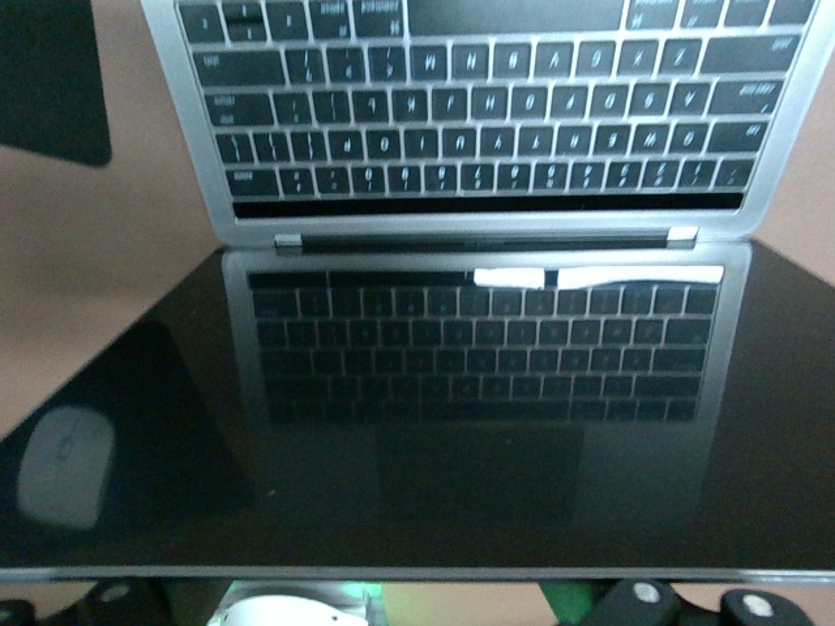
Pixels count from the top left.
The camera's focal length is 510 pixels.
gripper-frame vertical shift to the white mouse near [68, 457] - Up by 1 inch.
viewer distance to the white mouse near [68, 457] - 6 inches.
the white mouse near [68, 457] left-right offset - Left by 4 inches.
